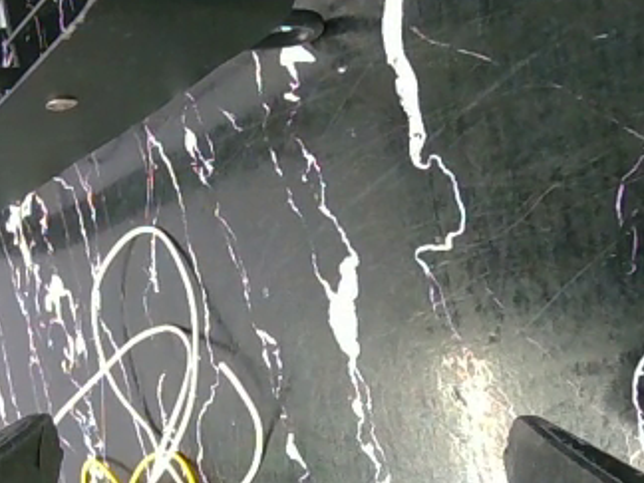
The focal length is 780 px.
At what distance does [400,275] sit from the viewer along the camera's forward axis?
0.641 feet

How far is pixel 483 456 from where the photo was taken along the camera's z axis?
18.1 centimetres

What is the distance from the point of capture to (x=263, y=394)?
243 mm

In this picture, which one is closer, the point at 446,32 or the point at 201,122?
the point at 446,32

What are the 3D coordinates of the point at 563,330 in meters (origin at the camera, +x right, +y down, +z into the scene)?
(0.050, 0.019, 0.163)

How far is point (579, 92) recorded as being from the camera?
0.513 feet

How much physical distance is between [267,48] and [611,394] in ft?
0.422

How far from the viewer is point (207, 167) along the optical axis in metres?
0.252

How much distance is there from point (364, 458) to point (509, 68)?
0.108m

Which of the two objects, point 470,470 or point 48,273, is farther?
point 48,273

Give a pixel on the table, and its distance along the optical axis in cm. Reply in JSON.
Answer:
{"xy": [601, 142], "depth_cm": 15.4}

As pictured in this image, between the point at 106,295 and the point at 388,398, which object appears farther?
the point at 106,295

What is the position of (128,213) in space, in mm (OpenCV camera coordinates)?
(-73, -10, 294)

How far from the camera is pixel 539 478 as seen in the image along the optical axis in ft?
0.415

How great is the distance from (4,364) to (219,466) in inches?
8.03

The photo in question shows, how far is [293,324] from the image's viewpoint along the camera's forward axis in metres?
0.228

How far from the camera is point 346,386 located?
21.4cm
